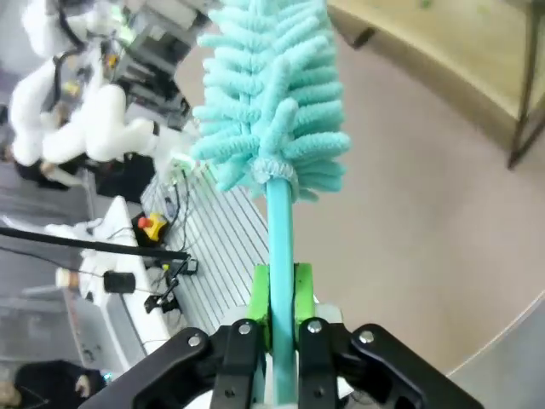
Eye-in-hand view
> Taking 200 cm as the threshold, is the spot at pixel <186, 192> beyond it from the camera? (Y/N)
N
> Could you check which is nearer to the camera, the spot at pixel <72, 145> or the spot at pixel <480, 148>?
The spot at pixel <480, 148>
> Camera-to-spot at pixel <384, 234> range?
48.8 cm
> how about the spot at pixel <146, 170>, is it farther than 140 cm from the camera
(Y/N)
Y
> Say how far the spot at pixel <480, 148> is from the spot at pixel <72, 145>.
107.2 cm
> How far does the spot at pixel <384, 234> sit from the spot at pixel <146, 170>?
219.4 cm
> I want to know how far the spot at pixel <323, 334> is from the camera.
9.5 cm
